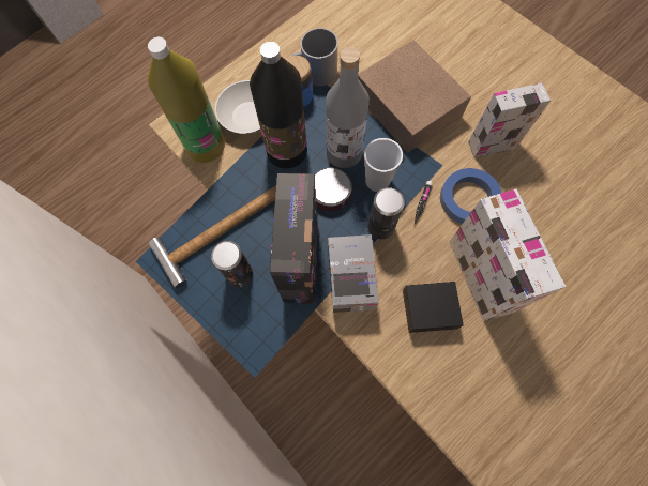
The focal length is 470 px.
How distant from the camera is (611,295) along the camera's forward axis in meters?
0.912

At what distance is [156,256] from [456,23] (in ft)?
2.815

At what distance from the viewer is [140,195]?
1694mm

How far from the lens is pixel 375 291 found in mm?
844

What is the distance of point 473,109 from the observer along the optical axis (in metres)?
1.042

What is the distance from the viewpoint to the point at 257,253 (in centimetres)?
94.3

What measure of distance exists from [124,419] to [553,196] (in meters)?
0.866

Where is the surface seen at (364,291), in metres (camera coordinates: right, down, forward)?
(0.071, 0.086, 0.844)

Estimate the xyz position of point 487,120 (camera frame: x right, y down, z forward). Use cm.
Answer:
(30.4, -22.9, 90.5)

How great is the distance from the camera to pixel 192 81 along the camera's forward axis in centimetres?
79.4

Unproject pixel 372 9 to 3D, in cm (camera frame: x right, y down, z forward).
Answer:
(11.4, -56.0, 113.5)

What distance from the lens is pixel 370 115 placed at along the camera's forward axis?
1040 mm

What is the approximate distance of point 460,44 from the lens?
1097mm

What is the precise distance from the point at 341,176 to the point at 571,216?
0.456 metres

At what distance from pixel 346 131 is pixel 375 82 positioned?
18.6cm

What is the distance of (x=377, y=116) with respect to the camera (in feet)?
3.363

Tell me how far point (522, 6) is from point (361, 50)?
119.9 cm

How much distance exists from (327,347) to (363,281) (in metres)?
0.720
